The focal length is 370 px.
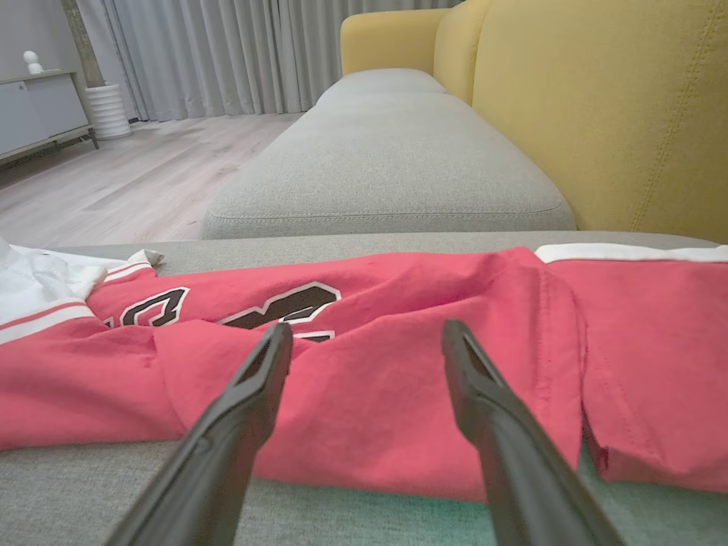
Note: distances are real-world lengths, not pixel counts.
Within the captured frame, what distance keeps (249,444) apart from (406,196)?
484mm

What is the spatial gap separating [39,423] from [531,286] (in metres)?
0.255

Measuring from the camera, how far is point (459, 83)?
4.843ft

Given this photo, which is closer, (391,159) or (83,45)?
(391,159)

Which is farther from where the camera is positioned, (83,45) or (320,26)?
(320,26)

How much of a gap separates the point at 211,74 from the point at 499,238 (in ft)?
11.931

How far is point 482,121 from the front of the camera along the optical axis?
92.3 centimetres

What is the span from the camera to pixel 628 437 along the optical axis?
0.136 meters

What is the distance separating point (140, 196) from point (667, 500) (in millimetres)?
1946

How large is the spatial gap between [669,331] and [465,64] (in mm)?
1487

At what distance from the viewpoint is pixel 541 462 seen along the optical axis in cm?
6.6

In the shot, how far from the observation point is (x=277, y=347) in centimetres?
10.0

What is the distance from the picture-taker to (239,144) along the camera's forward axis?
7.923ft

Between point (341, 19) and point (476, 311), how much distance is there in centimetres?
349.0

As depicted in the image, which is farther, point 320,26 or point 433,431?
point 320,26

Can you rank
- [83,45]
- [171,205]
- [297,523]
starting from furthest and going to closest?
[83,45] > [171,205] > [297,523]

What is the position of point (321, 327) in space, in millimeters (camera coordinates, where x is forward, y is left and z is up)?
(186, 22, -28)

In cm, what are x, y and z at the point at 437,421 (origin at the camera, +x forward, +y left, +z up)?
(15.0, -3.1, -6.1)

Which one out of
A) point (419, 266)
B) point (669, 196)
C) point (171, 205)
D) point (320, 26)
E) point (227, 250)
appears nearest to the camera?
point (419, 266)

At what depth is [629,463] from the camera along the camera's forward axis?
0.436ft

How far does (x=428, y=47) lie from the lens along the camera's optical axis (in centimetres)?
233.5

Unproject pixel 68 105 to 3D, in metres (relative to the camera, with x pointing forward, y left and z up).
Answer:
(2.328, 1.833, 1.039)

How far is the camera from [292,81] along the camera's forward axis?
327.8 centimetres
